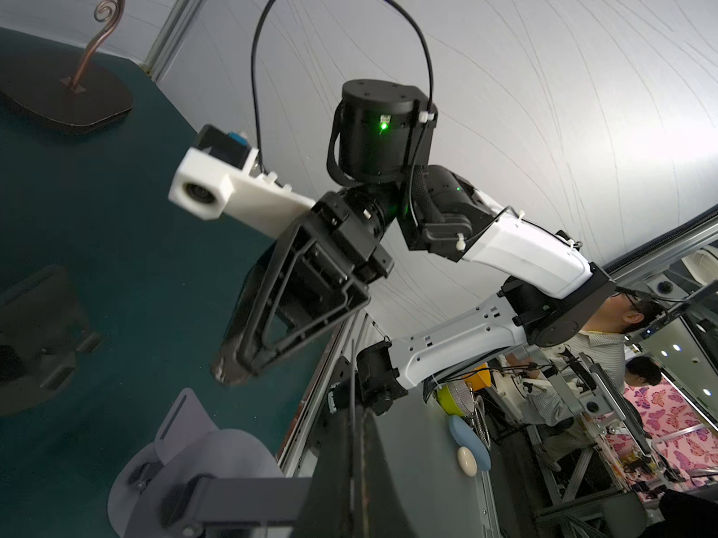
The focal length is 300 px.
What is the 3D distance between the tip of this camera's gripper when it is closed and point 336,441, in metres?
0.018

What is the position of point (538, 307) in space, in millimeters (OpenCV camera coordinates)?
(246, 48, 417)

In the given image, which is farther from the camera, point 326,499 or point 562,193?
point 562,193

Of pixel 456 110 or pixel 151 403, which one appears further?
pixel 456 110

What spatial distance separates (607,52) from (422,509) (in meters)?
0.856

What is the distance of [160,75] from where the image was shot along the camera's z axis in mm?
709

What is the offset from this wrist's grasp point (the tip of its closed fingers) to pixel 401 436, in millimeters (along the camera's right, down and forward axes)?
(90, 283, 554)

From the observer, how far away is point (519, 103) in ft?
1.944

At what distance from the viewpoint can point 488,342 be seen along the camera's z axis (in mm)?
443

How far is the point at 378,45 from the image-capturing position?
60.5 centimetres

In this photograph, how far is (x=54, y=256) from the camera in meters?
0.341

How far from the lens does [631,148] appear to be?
0.582 meters

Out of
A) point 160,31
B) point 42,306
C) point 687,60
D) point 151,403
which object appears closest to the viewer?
point 42,306

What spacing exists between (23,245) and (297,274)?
1.160 feet

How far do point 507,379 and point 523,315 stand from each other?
99.9 cm

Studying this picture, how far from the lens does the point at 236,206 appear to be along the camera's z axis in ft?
0.651

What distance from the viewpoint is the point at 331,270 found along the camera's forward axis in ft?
0.602

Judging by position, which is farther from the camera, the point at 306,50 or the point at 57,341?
the point at 306,50

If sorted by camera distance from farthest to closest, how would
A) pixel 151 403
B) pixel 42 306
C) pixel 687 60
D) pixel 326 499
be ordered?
pixel 687 60 → pixel 151 403 → pixel 42 306 → pixel 326 499

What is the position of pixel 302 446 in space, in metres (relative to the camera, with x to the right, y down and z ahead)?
(-0.084, 0.247, 0.456)

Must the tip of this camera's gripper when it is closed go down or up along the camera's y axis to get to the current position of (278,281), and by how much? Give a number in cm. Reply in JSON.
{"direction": "up", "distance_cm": 4.1}

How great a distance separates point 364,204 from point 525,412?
4.674 ft

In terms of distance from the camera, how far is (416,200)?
24.7cm

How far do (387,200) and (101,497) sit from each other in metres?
0.350

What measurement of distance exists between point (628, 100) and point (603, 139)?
0.228 feet

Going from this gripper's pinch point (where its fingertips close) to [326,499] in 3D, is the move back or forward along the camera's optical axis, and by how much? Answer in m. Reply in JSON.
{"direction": "back", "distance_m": 0.033}

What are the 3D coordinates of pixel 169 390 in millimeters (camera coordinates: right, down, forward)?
(-224, 134, 360)
